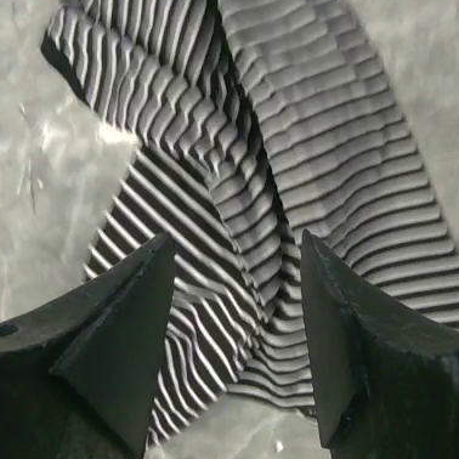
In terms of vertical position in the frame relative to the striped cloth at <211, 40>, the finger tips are further down.
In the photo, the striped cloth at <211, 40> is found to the left of the gripper.
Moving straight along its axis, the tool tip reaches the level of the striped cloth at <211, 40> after 16.6 centimeters.
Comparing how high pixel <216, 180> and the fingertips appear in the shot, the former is higher.
